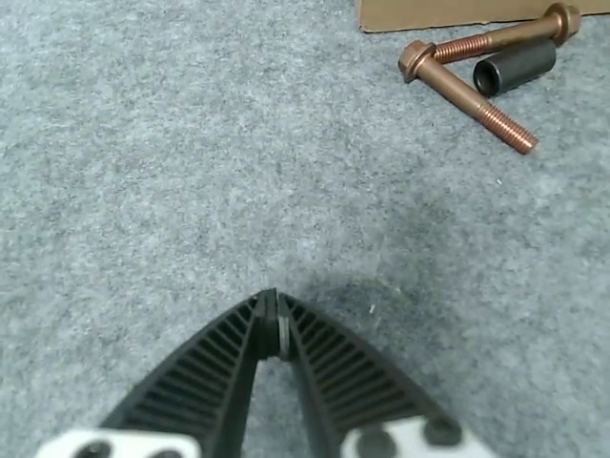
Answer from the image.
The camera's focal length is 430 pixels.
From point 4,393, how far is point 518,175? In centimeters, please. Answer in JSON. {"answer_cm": 22.3}
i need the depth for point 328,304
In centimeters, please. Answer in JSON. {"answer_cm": 16.8}
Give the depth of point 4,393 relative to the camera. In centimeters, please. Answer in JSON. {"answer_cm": 15.6}
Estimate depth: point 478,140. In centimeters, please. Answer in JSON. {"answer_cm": 19.9}
